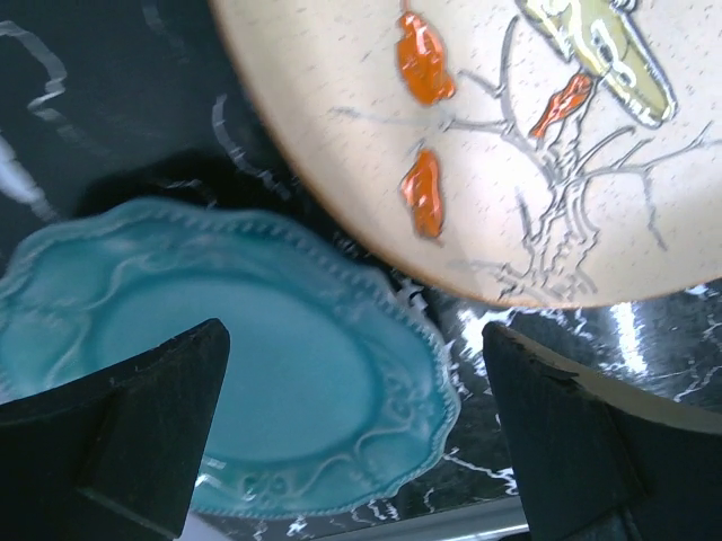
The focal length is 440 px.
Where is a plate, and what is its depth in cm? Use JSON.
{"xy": [336, 410], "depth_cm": 22.0}
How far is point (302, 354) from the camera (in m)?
0.20
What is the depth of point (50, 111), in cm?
14.4
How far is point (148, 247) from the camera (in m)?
0.15
